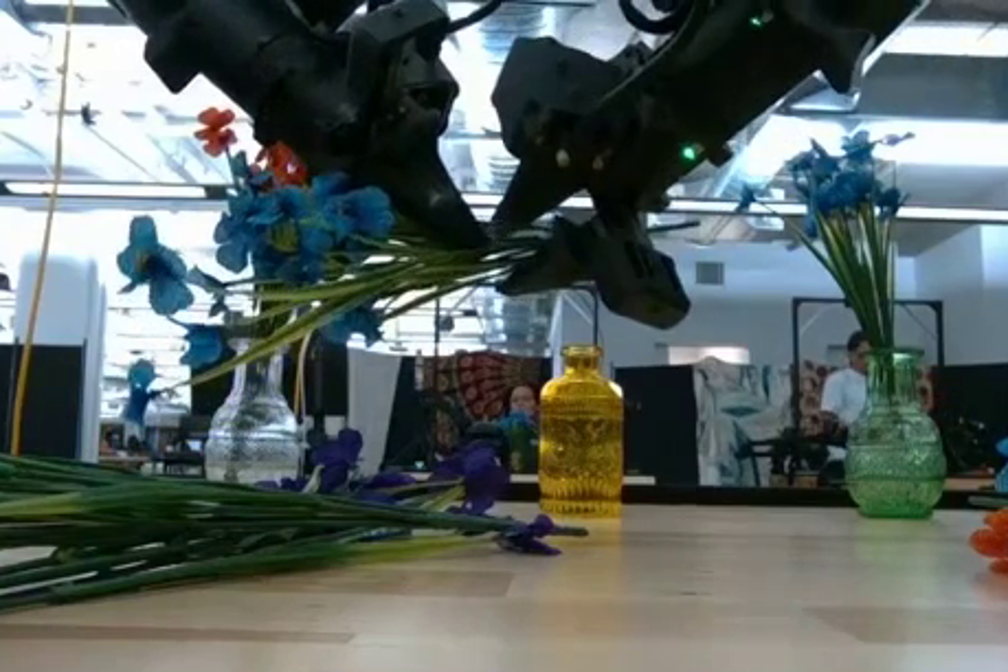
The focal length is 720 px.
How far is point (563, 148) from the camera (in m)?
0.31
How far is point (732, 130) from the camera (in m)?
0.35
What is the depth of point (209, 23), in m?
0.39
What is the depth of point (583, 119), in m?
0.30
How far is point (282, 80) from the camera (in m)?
0.39
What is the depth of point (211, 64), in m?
0.40
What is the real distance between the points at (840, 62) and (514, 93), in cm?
14.1
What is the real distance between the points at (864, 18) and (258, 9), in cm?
31.4
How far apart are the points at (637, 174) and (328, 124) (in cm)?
16.6
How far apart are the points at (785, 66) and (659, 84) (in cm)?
5.5
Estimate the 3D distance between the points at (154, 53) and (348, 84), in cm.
13.5
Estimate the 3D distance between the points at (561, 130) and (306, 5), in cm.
20.9
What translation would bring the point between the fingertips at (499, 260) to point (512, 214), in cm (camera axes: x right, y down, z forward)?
0.8, -2.8, -0.2
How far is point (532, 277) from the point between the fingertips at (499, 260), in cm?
4.1
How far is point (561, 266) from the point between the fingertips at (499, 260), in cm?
5.4
